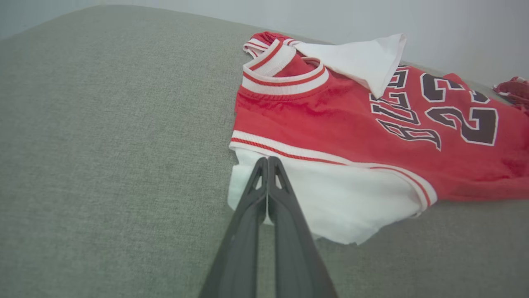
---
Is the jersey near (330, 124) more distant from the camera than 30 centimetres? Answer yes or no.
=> no
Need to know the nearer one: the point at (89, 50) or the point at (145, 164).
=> the point at (145, 164)
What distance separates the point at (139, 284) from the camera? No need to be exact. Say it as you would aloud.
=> eleven centimetres
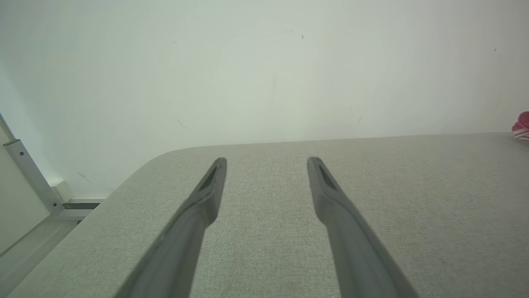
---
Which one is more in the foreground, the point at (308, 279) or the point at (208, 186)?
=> the point at (208, 186)
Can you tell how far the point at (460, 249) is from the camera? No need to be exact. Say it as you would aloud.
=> twenty-one centimetres
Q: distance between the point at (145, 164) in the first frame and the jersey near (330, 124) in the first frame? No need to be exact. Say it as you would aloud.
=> sixteen centimetres
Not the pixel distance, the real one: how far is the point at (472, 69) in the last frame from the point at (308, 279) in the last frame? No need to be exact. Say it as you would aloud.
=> eighty centimetres
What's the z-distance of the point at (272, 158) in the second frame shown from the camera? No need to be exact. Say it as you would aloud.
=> forty-two centimetres
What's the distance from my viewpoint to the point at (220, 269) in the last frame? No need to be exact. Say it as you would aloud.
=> twenty-two centimetres
